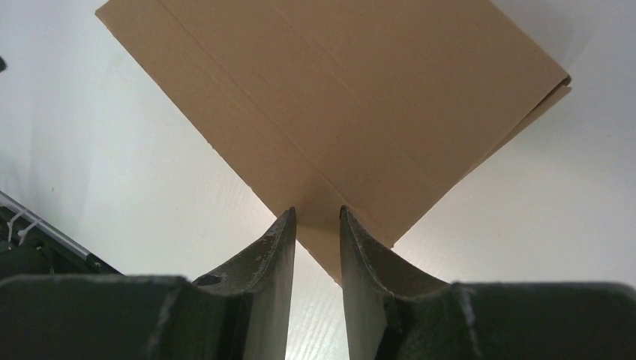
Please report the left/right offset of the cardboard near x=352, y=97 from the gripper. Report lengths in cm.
right: 1.8 cm
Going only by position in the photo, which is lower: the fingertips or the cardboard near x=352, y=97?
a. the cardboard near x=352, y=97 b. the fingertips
b
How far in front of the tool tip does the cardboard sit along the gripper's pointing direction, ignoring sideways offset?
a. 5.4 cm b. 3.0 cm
a
